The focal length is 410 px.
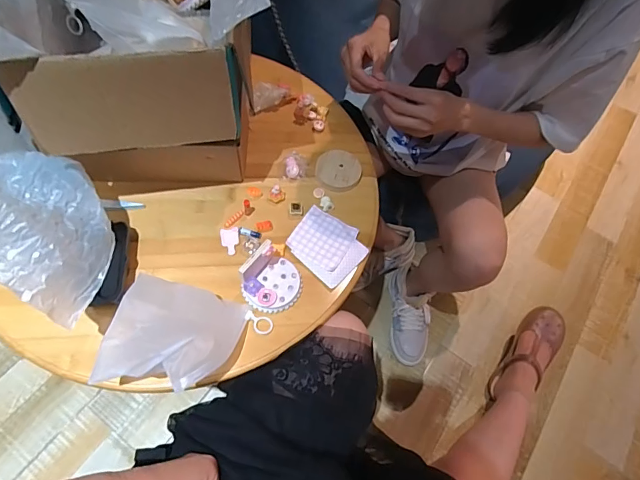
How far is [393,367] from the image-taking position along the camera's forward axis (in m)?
0.99

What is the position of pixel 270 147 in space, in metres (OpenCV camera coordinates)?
(-0.077, -0.145, 0.643)

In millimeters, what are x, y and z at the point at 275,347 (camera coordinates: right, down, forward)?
(-55, 134, 509)

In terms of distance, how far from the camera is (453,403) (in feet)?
3.19

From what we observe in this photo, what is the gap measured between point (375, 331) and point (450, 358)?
19.7 cm

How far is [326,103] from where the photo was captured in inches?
26.90

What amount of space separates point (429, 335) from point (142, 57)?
0.87 meters

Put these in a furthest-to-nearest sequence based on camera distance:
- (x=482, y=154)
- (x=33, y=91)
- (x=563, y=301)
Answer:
(x=563, y=301), (x=482, y=154), (x=33, y=91)

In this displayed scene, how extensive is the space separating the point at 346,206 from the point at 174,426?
357 mm

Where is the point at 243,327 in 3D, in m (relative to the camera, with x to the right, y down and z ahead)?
(-0.094, 0.108, 0.506)

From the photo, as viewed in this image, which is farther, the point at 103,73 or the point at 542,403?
the point at 542,403

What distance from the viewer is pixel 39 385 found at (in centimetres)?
92.1

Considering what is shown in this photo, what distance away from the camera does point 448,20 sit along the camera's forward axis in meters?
0.60

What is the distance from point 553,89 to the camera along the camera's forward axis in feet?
1.96

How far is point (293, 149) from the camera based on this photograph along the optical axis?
2.113ft

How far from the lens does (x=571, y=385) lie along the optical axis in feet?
3.23

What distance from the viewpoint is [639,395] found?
0.99m

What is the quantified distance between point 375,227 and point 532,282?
730 millimetres

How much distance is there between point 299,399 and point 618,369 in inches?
37.57

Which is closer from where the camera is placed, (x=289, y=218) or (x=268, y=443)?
(x=268, y=443)

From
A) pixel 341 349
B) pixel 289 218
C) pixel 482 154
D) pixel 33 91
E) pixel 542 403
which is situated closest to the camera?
pixel 33 91

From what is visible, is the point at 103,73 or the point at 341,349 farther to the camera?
the point at 341,349

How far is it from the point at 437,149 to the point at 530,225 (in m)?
0.57
